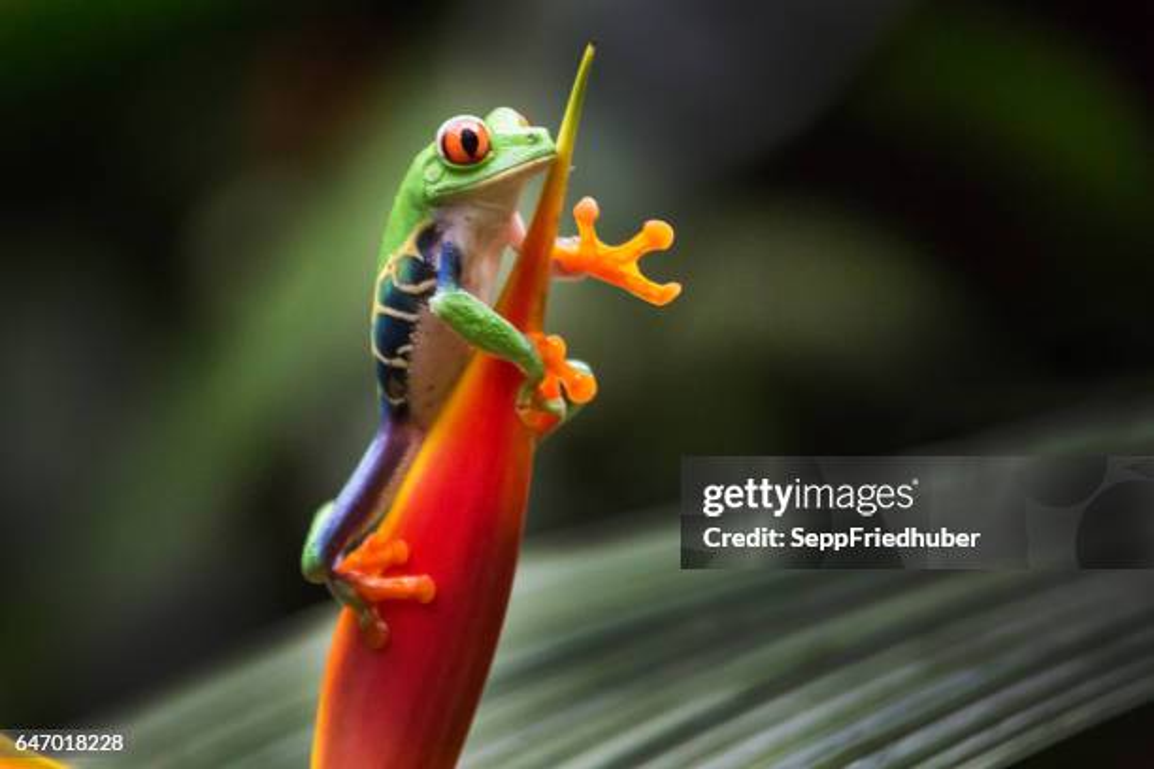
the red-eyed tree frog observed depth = 21 cm
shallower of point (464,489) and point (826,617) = Point (464,489)
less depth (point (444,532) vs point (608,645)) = Point (444,532)
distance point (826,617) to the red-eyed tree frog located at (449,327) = 6 cm
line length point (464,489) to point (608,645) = 6 cm
